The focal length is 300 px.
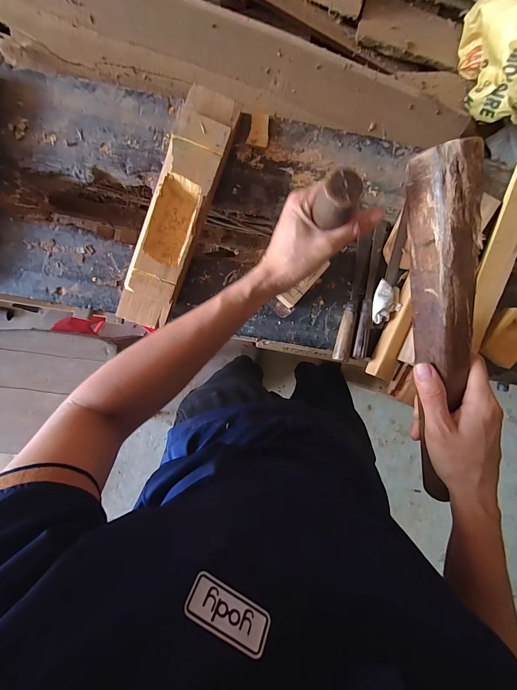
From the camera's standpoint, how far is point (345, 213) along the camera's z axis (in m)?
0.255

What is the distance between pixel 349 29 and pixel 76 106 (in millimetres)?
883

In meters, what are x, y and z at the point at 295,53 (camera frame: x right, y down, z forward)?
(0.094, -0.730, 0.760)

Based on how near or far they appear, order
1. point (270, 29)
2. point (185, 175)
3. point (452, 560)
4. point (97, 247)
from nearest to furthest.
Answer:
1. point (452, 560)
2. point (185, 175)
3. point (97, 247)
4. point (270, 29)

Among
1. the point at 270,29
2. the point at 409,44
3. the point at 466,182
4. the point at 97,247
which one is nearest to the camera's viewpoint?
the point at 466,182

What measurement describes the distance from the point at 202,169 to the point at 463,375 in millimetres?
481

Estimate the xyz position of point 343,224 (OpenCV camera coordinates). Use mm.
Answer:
(77, -110, 278)

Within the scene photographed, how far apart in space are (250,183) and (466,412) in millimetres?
493

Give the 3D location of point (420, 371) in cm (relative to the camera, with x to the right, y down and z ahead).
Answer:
(15.1, 2.5, 28.4)

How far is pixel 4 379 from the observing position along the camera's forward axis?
699mm

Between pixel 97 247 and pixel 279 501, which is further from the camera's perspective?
pixel 97 247

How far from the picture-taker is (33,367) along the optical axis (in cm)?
71.6

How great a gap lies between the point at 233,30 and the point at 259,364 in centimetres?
96.5

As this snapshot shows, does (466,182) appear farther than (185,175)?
No

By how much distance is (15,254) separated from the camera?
1.804ft

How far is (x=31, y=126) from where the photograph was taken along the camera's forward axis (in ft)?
1.755

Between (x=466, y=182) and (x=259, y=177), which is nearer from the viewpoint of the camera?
(x=466, y=182)

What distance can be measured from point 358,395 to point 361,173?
3.055ft

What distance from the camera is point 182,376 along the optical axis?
0.306 meters

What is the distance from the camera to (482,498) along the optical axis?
263mm

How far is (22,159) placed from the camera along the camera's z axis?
1.784 ft

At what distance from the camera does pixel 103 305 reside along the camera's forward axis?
0.559 m

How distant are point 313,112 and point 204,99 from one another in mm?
478
